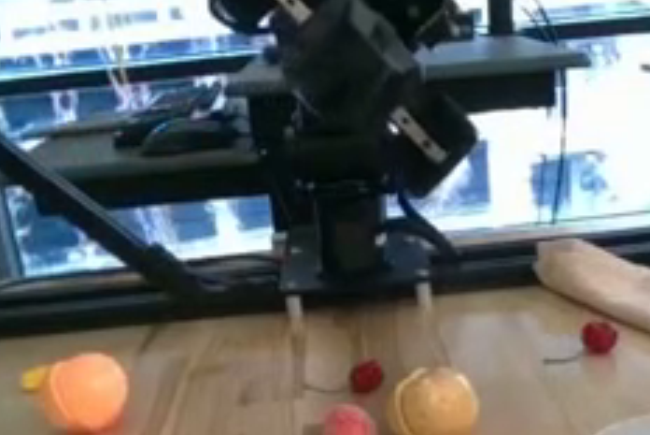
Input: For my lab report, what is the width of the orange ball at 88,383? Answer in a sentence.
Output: That'd be about 5.3 centimetres.
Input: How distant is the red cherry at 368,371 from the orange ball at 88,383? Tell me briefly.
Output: Somewhere around 18.3 centimetres.
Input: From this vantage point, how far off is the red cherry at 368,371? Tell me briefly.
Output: About 61.6 centimetres.
